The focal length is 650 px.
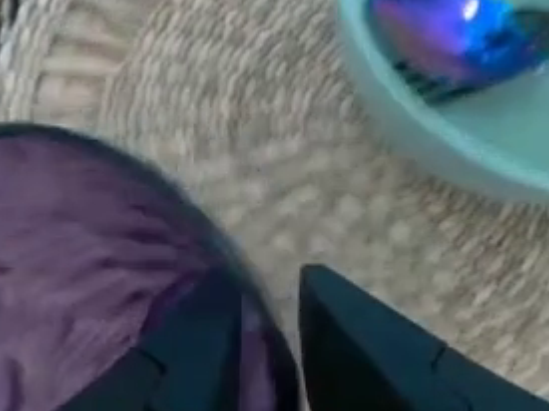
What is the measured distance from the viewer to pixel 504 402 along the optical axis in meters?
0.065

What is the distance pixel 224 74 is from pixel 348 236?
89mm

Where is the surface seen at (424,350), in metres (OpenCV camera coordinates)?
(0.017, 0.016, 0.076)

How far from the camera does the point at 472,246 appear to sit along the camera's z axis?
277mm

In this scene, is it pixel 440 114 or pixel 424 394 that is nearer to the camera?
pixel 424 394

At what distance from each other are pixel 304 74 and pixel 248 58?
26mm

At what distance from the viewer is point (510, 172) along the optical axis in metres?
0.200

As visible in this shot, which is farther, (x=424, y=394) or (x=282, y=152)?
(x=282, y=152)

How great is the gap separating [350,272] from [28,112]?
0.153 meters

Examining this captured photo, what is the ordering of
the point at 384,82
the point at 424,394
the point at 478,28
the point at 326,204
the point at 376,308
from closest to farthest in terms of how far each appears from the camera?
the point at 424,394 → the point at 376,308 → the point at 384,82 → the point at 478,28 → the point at 326,204

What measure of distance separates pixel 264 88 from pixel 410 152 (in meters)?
0.084

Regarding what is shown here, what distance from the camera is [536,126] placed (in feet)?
0.902

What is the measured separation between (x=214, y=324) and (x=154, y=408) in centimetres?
2.1

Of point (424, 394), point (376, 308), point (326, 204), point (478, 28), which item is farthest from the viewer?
point (326, 204)

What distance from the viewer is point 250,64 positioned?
0.289m

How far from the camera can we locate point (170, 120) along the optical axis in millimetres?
278

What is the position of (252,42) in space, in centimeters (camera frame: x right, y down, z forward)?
(-1.0, -7.4, 29.2)

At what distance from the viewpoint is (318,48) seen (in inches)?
11.57

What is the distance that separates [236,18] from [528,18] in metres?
0.122

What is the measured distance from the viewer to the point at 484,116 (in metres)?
0.278

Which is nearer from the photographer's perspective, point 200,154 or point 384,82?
point 384,82

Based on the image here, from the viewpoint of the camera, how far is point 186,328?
7.9 cm

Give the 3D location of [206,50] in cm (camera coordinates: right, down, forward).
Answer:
(-3.1, -7.0, 28.9)
